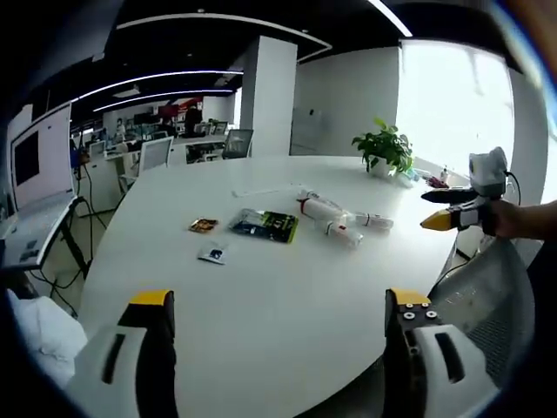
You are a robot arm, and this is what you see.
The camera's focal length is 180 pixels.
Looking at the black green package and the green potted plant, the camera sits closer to the black green package.
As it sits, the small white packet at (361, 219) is 2.9 cm tall.
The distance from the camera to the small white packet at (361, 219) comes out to 48.0 cm.
